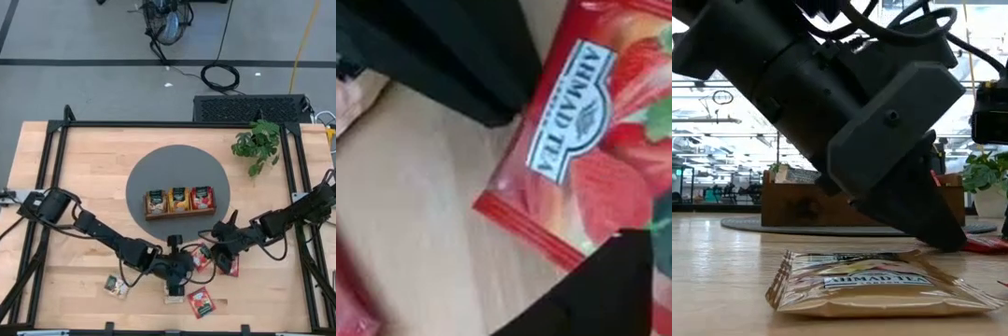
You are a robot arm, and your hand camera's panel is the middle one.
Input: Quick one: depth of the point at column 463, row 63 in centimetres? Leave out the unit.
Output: 14.5
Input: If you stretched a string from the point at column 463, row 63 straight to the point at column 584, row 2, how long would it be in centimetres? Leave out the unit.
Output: 3.2
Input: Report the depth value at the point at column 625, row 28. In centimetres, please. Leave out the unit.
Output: 13.1
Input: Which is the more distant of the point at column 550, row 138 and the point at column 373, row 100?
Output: point at column 373, row 100
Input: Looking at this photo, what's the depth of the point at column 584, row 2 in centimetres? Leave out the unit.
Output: 14.1
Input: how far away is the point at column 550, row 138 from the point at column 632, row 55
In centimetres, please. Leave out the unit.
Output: 2.9
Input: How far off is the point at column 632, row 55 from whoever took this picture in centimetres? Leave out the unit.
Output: 12.8
